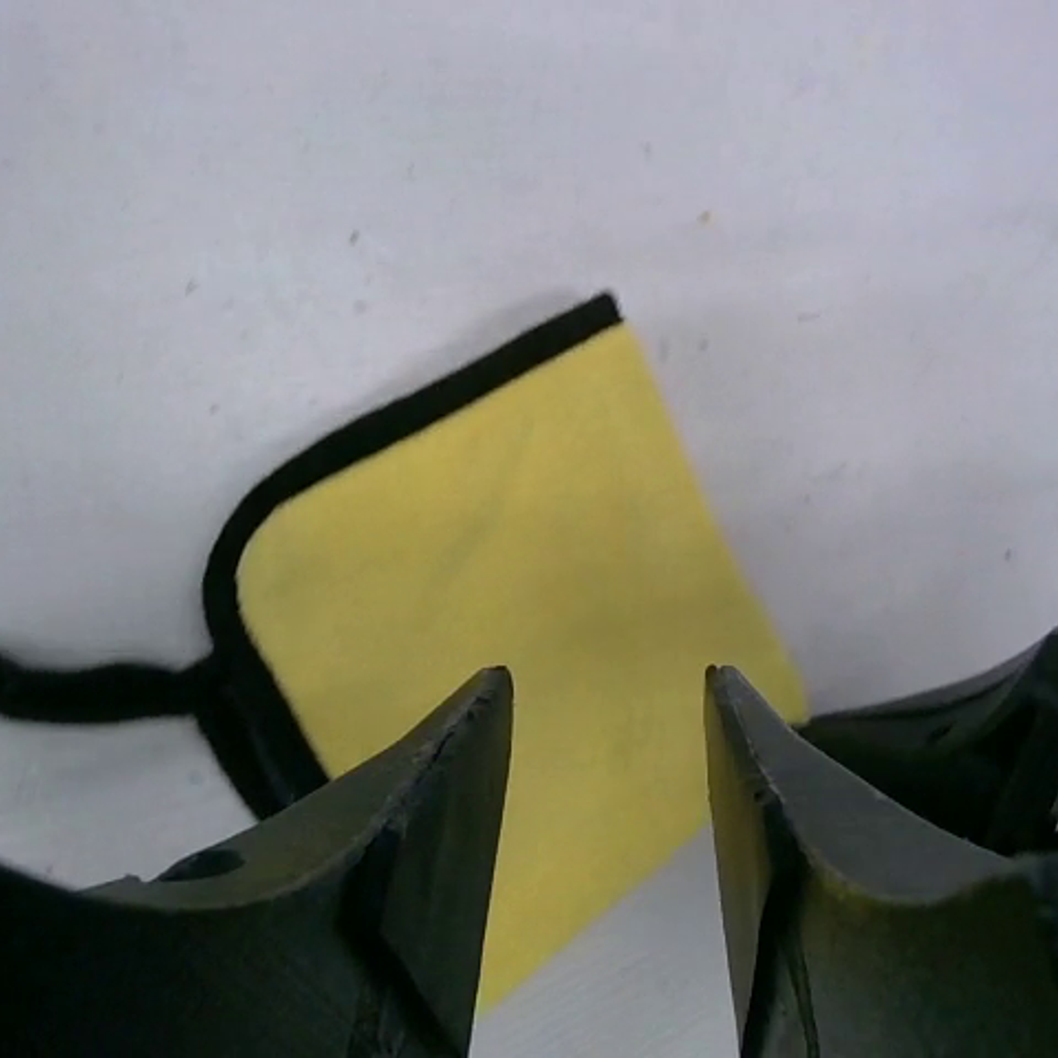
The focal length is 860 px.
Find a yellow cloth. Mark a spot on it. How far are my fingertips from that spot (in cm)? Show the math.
Where the fingertips would meet: pixel (610, 678), depth ≈ 14.8 cm
Yellow cloth: pixel (534, 534), depth ≈ 26.4 cm
Forward = object depth - fingertip depth = 26.4 - 14.8 = 11.6 cm
Right of the fingertips ≈ -3.0 cm
Down from the fingertips ≈ -2.5 cm
Total distance = √(forward² + right² + down²) = √(11.6² + (-3.0)² + (-2.5)²) = 12.2 cm
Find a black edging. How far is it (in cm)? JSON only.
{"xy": [274, 761], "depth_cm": 22.7}
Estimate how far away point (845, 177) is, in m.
0.322
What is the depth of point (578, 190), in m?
0.269
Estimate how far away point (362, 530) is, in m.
0.239
